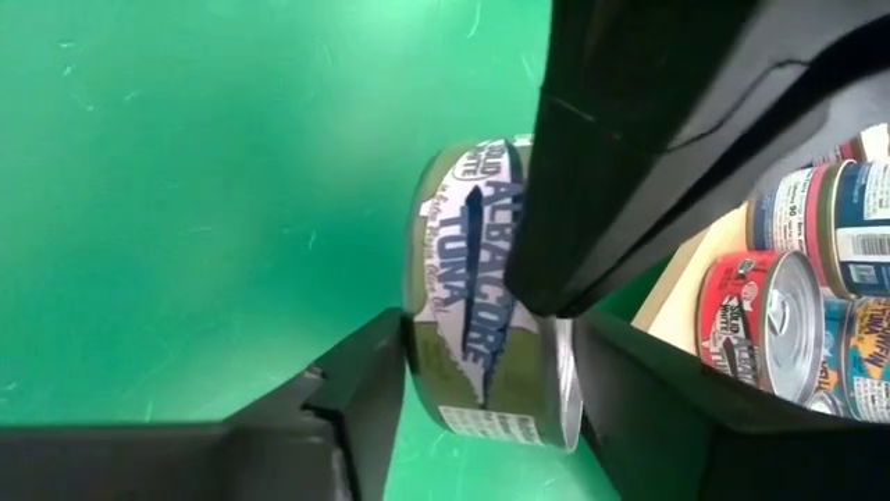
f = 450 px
Q: What's the distance between the gripper's fingertips and the tin near x=490, y=354?
A: approximately 1.9 centimetres
